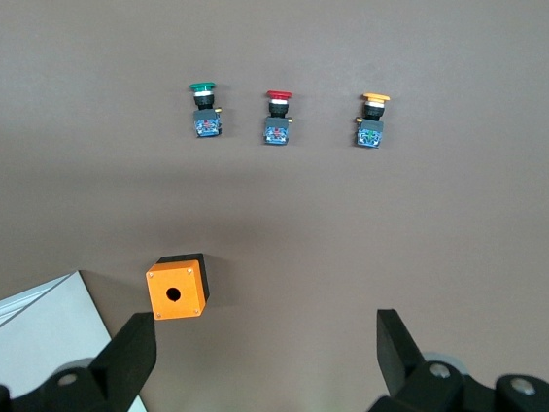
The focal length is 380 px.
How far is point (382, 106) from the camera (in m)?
0.545
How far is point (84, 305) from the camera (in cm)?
60.0
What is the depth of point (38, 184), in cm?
59.7
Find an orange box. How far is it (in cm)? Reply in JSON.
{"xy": [177, 278], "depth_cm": 55.6}
